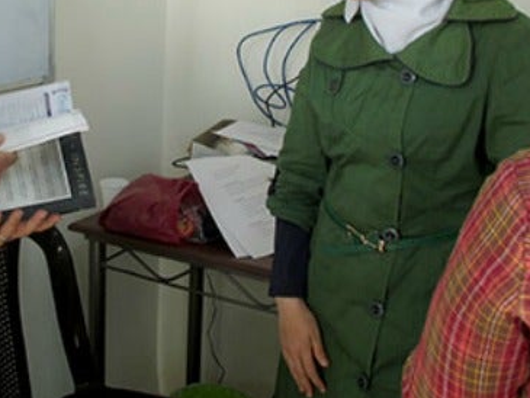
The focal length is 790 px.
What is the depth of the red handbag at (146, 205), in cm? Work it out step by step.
Endpoints: (100, 212), (205, 220)
Actual size ≈ 25.0 cm
Apparent size = √((205 - 100)² + (220 - 212)²) = 105 px
Depth = focal length × actual size / apparent size = 790 × 25.0 / 105 = 188.1 cm
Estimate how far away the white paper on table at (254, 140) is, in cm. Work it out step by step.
Endpoints: (215, 131), (283, 143)
Actual size ≈ 18.6 cm
Apparent size = √((283 - 215)² + (143 - 131)²) = 69 px
Depth = focal length × actual size / apparent size = 790 × 18.6 / 69 = 213.0 cm
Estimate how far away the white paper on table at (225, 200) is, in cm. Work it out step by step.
Endpoints: (238, 154), (238, 258)
Actual size ≈ 24.5 cm
Apparent size = 258 - 154 = 104 px
Depth = focal length × actual size / apparent size = 790 × 24.5 / 104 = 186.1 cm
